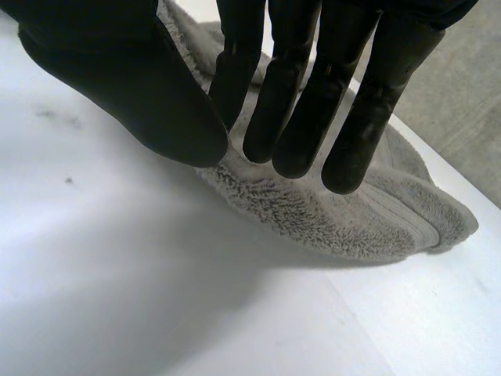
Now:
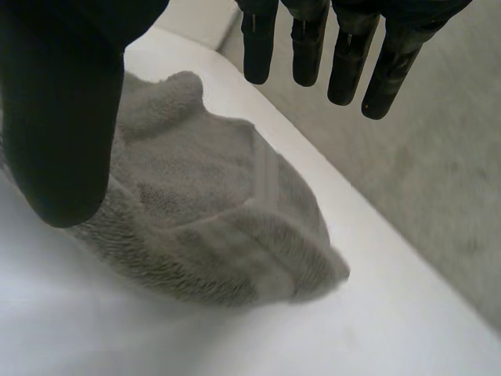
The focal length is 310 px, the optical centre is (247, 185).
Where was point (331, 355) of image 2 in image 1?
[470, 296]
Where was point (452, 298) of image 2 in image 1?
out of view
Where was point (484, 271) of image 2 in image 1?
out of view
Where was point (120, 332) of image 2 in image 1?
[326, 266]
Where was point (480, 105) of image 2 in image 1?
out of view
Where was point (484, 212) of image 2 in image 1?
out of view
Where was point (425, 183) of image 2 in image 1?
out of view
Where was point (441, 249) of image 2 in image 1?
out of view
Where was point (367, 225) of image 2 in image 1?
[456, 187]
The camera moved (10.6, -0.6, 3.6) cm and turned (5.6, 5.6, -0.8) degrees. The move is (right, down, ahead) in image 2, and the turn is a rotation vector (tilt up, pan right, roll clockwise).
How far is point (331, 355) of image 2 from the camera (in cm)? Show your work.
In image 1: (470, 296)
Lens distortion: small
Without the rotation = (470, 296) rotated by (-5.6, -5.6, 0.8) degrees = (433, 326)
Disparity in x = 433 - 331 = 102 px
Pixels from centre = 433 - 247 = 186 px
Depth = (focal length * move right - pixels from centre * move ahead) / disparity = (310 * 10.6 - 186 * 3.6) / 102 = (3286 - 669.6) / 102 = 2616.4 / 102 = 25.7 cm
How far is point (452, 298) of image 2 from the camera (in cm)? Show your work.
In image 1: out of view, so can't triangulate
Depth: about 49.3 cm
